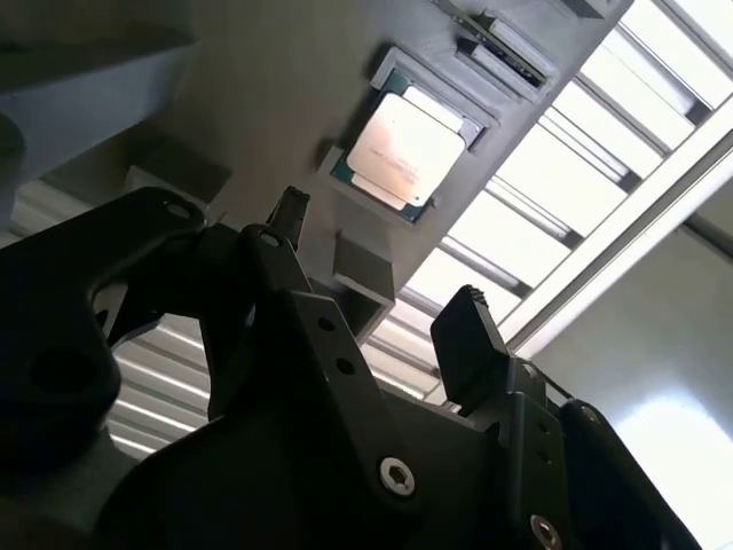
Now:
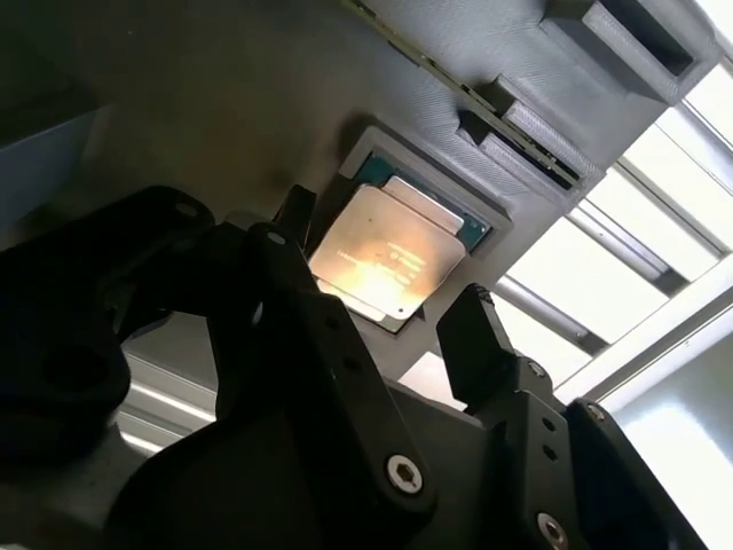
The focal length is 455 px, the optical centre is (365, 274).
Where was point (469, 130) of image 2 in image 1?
[464, 51]
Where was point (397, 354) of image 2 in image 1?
[414, 244]
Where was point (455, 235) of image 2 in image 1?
[457, 133]
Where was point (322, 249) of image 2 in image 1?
[356, 148]
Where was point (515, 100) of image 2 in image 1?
[496, 18]
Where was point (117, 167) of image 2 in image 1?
[201, 91]
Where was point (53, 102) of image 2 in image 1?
[162, 36]
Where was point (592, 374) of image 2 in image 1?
[570, 267]
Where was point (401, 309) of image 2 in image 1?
[417, 198]
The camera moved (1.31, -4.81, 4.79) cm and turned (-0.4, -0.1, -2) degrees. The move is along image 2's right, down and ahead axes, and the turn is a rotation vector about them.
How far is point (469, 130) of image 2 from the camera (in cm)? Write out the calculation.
In image 1: (464, 51)
Lens distortion: small
With the camera's turn undone = (464, 51) rotated by (0.4, 0.1, 2) degrees = (473, 51)
Parallax in y = 51 - 130 = -79 px
Pixels from centre = 51 - 274 = -223 px
Depth = (focal length × move down - pixels from centre × move ahead) / parallax = (455 × (-4.81) - (-223) × 4.79) / (-79) = (-2188.55 - (-1068.17)) / (-79) = -1120.38 / (-79) = 14.2 cm
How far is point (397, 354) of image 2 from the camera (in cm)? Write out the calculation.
In image 1: (414, 244)
Lens distortion: small
With the camera's turn undone = (414, 244) rotated by (0.4, 0.1, 2) degrees = (416, 243)
Parallax in y = 243 - 354 = -111 px
Pixels from centre = 243 - 274 = -31 px
Depth = (focal length × move down - pixels from centre × move ahead) / parallax = (455 × (-4.81) - (-31) × 4.79) / (-111) = (-2188.55 - (-148.49)) / (-111) = -2040.06 / (-111) = 18.4 cm
